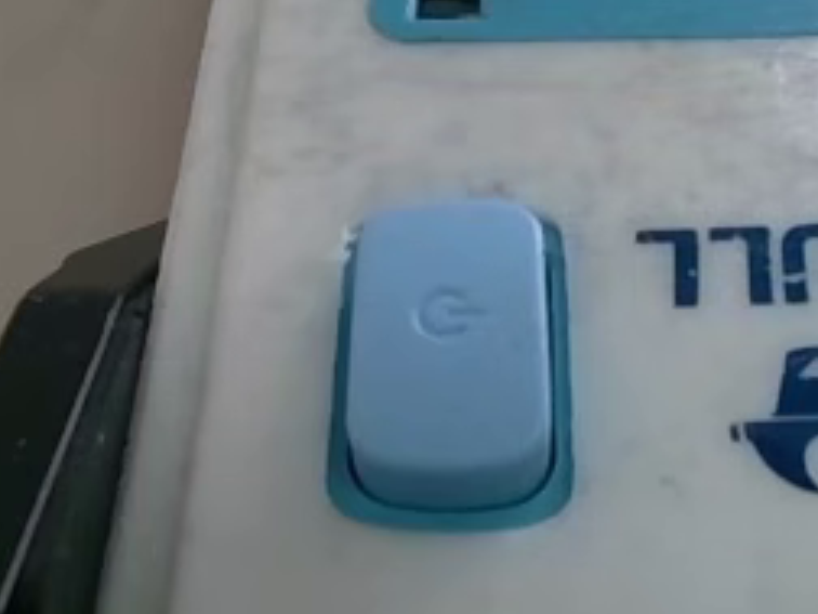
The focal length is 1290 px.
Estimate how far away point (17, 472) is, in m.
0.066
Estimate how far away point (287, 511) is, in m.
0.065
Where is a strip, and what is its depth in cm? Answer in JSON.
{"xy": [647, 186], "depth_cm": 7.6}
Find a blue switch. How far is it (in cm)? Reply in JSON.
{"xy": [446, 358], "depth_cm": 6.7}
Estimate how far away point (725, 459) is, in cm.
6.6
